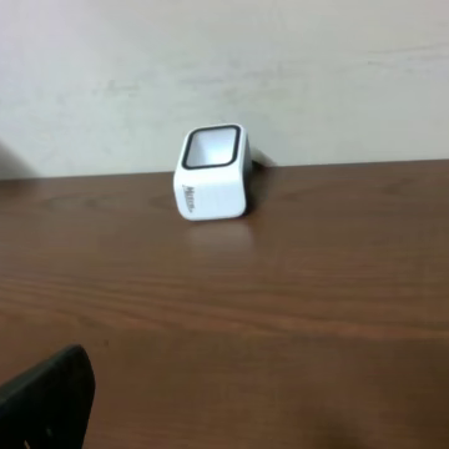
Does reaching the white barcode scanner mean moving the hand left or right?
Should be left.
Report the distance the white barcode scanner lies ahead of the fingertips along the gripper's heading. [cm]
The white barcode scanner: 41.4 cm.
